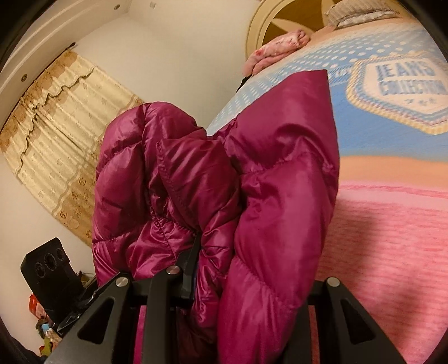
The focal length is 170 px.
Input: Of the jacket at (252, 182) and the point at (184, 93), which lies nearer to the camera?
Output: the jacket at (252, 182)
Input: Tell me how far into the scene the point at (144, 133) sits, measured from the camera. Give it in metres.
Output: 0.103 metres
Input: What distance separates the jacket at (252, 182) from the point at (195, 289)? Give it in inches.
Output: 2.6 inches
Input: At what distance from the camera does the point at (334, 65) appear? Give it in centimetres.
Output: 28.4 centimetres
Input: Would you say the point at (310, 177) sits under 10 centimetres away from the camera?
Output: yes
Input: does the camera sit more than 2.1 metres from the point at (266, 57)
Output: no
